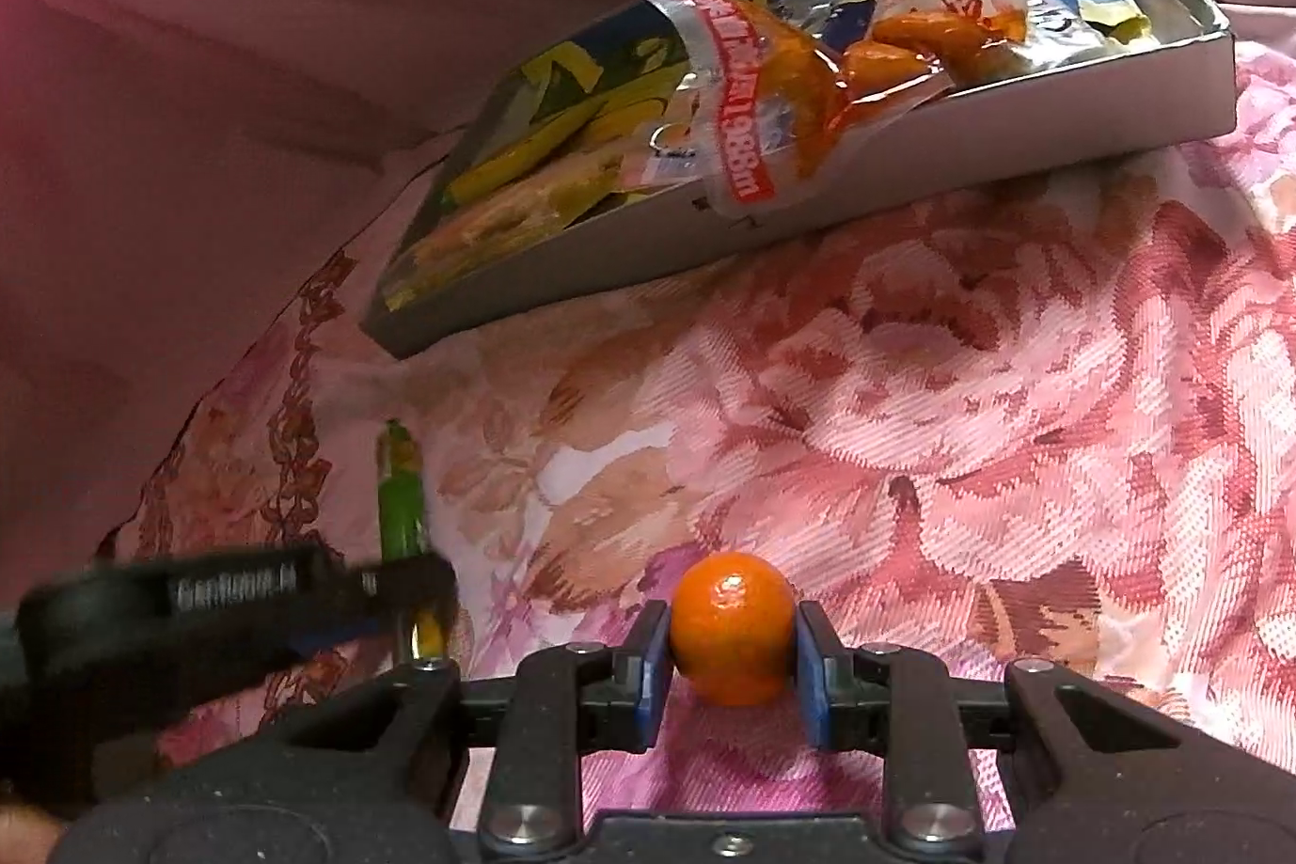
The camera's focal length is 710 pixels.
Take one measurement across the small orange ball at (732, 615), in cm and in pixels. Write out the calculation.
True size: about 3.0 cm
Edge pixels: (732, 552), (732, 705)
Size in the image = 705 - 552 = 153 px
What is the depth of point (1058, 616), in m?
0.146
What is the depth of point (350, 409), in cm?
29.7
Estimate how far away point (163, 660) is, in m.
0.105
